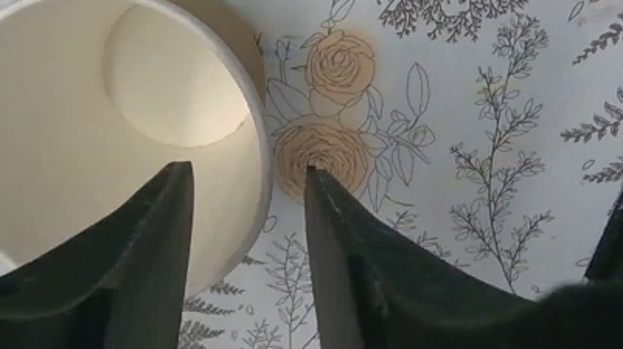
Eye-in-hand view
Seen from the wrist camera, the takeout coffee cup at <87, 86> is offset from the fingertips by 6.0cm left.
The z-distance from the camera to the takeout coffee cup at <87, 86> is 22.3cm.
